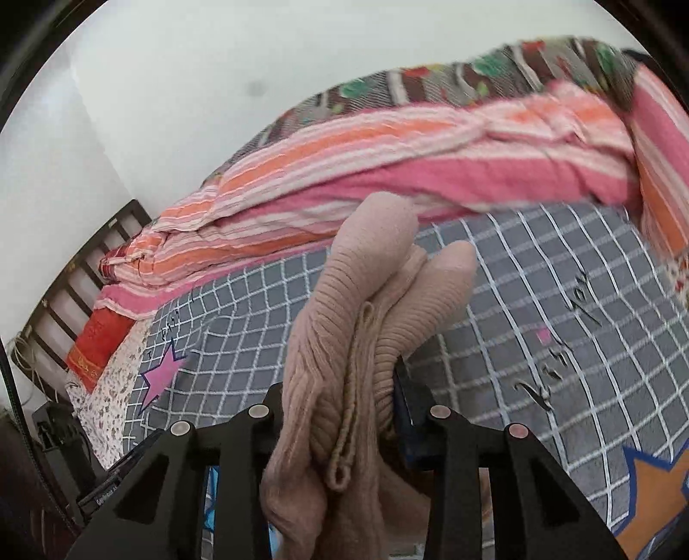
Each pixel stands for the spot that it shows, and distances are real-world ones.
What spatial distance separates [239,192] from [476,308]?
1.480 feet

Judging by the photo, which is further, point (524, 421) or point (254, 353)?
point (254, 353)

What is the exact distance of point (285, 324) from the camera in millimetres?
398

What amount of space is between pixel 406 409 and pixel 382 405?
0.014 m

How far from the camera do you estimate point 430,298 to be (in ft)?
0.406

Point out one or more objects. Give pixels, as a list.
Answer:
- slatted headboard [86, 267]

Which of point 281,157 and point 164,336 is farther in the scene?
point 164,336

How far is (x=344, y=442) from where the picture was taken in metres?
0.078

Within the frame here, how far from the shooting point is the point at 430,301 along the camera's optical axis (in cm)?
12.3

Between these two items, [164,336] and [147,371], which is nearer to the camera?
[147,371]

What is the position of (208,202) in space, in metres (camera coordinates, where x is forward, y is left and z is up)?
(0.525, 0.326, 0.210)

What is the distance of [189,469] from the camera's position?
50 millimetres

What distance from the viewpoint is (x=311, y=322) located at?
0.098m

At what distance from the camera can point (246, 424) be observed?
2.76 inches

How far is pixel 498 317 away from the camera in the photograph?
0.860 feet

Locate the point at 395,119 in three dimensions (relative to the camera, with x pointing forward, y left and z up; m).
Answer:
(0.374, -0.078, 0.294)

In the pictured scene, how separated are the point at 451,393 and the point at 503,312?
4.46 inches

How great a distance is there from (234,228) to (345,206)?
0.245 meters
